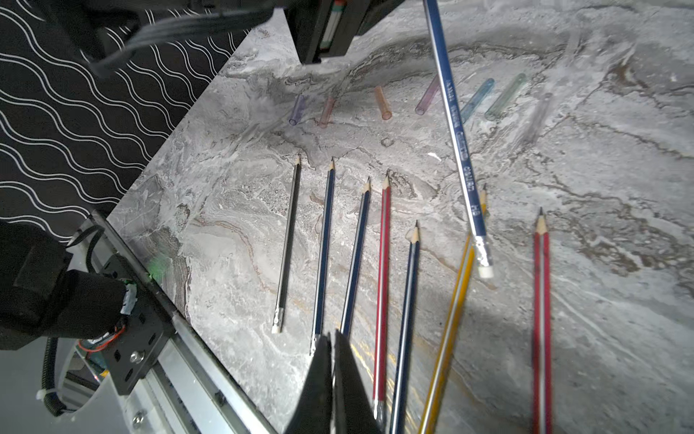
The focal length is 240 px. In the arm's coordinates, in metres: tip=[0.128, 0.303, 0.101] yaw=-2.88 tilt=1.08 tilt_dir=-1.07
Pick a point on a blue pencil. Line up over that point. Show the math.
Blue pencil: at (449, 107)
Where the gripper would land: (392, 363)
Offset right in the image ~ 0.064 m
Offset up in the image ~ 0.100 m
Image right, in the arm's axes = (cos(yaw), sin(yaw)) = (cos(-2.88), sin(-2.88)) = (-0.966, -0.259)
Image up, in the arm's axes = (-sin(yaw), cos(yaw)) = (0.259, -0.966)
Move = offset right * image right + offset up * image up = 0.064 * (-0.966, -0.259) + 0.100 * (0.259, -0.966) = (-0.036, -0.113) m
New position = tip + move = (0.128, 0.303) + (-0.036, -0.113) = (0.092, 0.190) m
Length of the move = sqrt((-0.036)**2 + (-0.113)**2) = 0.119 m
Already lined up (within 0.02 m)? 0.119 >= 0.02, so no
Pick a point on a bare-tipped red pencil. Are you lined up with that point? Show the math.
Bare-tipped red pencil: at (540, 336)
Where the gripper would land: (392, 363)
Offset right in the image ~ 0.089 m
Offset up in the image ~ 0.011 m
Image right, in the arm's axes = (cos(yaw), sin(yaw)) = (cos(-2.88), sin(-2.88)) = (-0.966, -0.259)
Image up, in the arm's axes = (-sin(yaw), cos(yaw)) = (0.259, -0.966)
Move = offset right * image right + offset up * image up = 0.089 * (-0.966, -0.259) + 0.011 * (0.259, -0.966) = (-0.083, -0.034) m
New position = tip + move = (0.128, 0.303) + (-0.083, -0.034) = (0.045, 0.269) m
Length of the move = sqrt((-0.083)**2 + (-0.034)**2) = 0.090 m
Lined up (within 0.02 m)? 0.090 >= 0.02, so no
